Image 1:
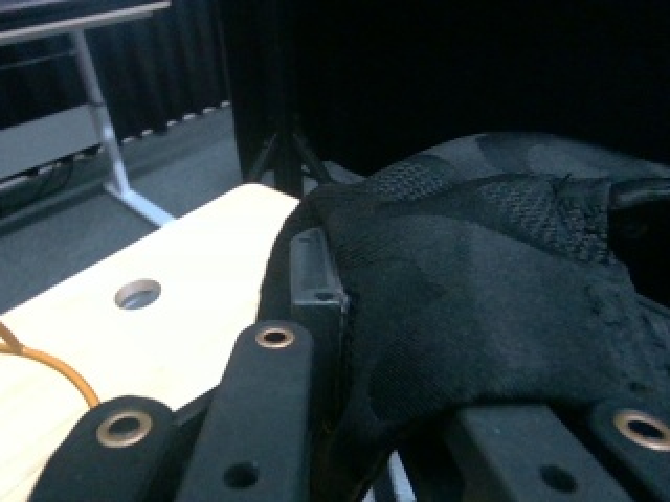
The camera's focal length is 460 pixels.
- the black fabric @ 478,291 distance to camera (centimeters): 7.5
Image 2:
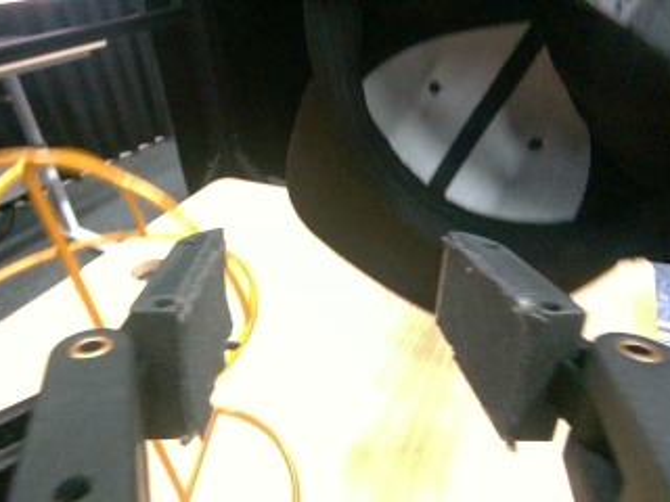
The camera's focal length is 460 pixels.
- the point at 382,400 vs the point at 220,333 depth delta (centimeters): 28.2
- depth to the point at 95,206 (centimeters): 201.7
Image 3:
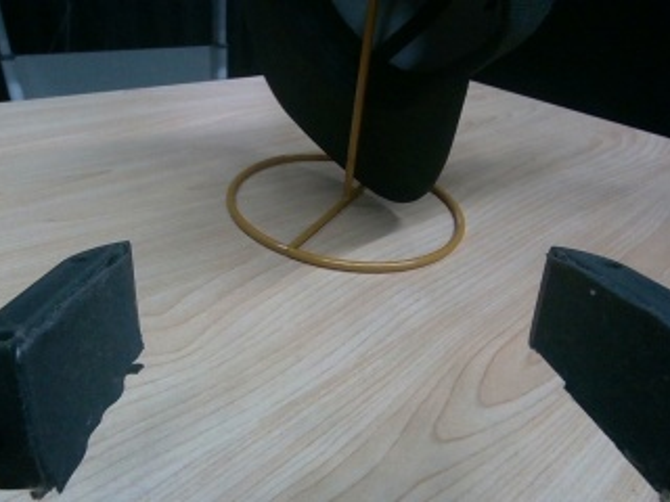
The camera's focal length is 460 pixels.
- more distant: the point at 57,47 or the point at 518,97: point at 57,47
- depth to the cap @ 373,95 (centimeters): 26.2
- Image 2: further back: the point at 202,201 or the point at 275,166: point at 275,166
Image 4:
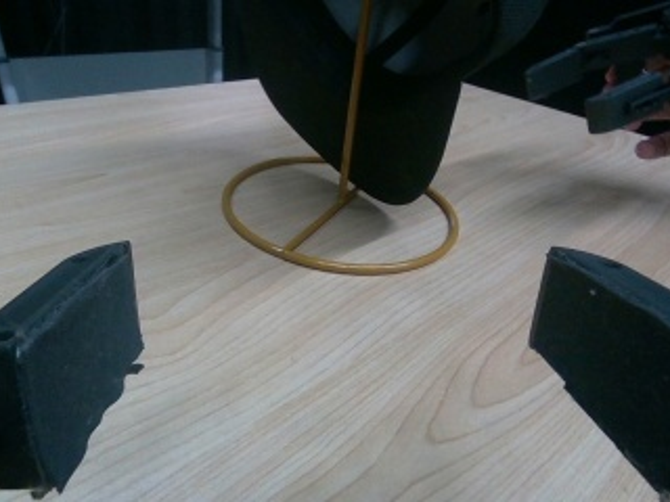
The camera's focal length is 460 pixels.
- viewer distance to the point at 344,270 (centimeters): 25.3
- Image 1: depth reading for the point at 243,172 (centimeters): 162.5
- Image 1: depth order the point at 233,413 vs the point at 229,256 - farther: point at 229,256
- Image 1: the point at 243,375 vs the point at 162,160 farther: point at 162,160
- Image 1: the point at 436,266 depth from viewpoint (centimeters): 8.0
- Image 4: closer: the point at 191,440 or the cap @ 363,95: point at 191,440
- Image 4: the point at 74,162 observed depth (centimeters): 32.7
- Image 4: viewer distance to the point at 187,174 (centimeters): 33.4
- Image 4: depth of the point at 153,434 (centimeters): 15.6
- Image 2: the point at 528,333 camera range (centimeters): 7.5
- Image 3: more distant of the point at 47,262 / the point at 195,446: point at 47,262
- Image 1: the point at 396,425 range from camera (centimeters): 6.9
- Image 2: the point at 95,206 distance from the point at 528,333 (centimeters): 226.6
